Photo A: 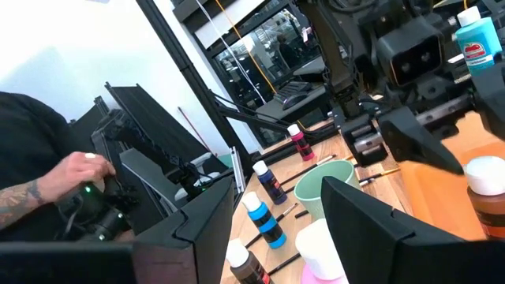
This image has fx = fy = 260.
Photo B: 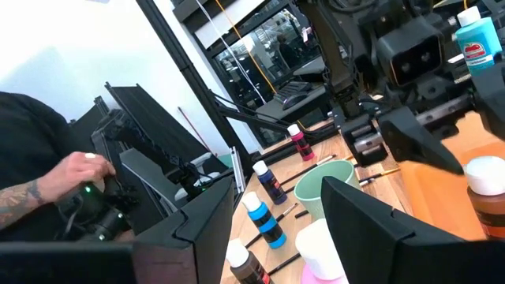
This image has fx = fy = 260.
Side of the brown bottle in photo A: right.
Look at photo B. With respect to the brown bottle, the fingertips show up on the left side of the frame.
